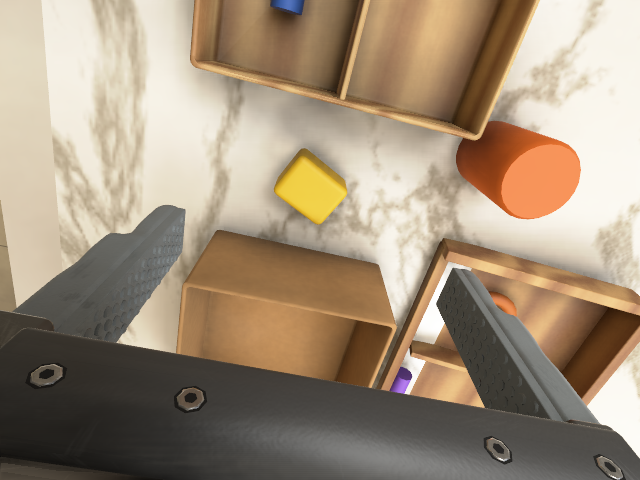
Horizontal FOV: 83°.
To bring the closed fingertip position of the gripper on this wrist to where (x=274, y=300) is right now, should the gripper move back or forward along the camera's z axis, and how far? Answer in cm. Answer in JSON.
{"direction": "forward", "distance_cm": 6.1}

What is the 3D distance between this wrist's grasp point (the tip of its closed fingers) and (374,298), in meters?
0.100

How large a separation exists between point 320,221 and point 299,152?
47 millimetres

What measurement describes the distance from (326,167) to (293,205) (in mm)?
34

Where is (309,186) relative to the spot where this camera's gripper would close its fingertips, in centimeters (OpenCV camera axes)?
(-0.6, -4.2, 7.9)

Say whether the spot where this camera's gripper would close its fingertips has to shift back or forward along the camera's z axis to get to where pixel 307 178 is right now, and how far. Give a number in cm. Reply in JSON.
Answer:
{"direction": "forward", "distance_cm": 7.6}

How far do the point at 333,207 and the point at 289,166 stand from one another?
39mm

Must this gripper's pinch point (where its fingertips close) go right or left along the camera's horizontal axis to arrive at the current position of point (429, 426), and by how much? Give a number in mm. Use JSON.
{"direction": "right", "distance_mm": 19}

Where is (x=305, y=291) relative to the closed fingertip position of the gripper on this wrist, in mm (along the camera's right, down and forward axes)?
(-9, 24, 76)

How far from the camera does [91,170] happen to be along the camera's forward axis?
0.838ft

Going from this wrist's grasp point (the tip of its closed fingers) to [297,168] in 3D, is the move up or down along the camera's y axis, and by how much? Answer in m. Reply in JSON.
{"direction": "up", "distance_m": 0.052}

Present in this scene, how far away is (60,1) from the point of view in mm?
211

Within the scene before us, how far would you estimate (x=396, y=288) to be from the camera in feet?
0.979

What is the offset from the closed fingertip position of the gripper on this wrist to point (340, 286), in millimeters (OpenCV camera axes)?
(14, 23, 91)

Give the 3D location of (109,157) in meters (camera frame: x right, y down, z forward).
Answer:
(-0.145, -0.057, 0.251)

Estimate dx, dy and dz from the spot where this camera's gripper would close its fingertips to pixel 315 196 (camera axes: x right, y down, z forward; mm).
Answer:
(-2, -36, 82)

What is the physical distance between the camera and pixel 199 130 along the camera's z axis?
0.243 metres

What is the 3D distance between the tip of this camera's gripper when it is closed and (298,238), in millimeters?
127

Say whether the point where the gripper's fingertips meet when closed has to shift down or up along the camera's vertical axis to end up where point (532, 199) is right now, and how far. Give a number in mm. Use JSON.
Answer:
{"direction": "up", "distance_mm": 30}

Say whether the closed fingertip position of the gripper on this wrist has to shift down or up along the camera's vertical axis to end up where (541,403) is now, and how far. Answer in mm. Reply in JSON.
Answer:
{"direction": "down", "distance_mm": 33}
